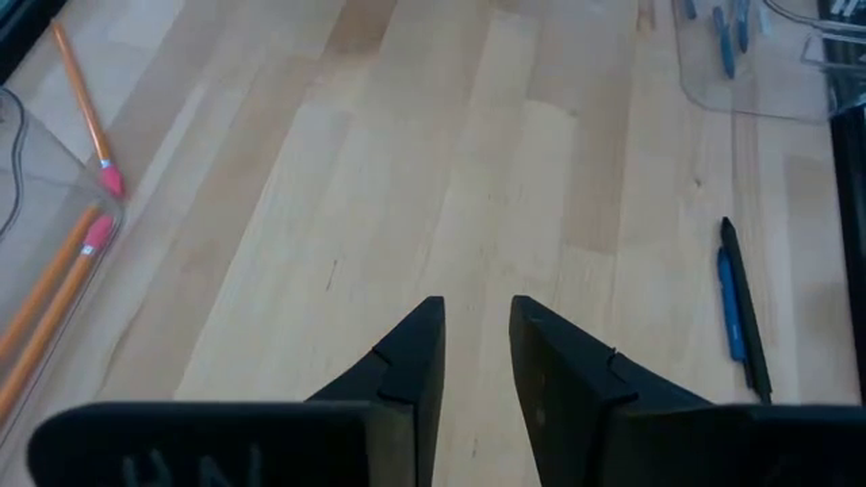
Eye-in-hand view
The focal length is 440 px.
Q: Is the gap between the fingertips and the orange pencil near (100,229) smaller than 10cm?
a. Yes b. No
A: b
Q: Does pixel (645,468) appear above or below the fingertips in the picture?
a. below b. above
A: a
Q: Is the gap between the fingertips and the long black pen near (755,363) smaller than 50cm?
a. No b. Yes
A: b
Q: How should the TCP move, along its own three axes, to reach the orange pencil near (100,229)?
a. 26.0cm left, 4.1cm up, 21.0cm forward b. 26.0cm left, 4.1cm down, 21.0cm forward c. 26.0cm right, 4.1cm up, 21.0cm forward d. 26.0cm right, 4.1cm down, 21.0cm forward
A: b
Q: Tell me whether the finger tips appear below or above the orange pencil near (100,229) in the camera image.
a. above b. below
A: b
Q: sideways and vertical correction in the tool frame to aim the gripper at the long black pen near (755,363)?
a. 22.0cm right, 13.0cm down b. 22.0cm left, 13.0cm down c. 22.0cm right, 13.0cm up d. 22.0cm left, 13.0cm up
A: a
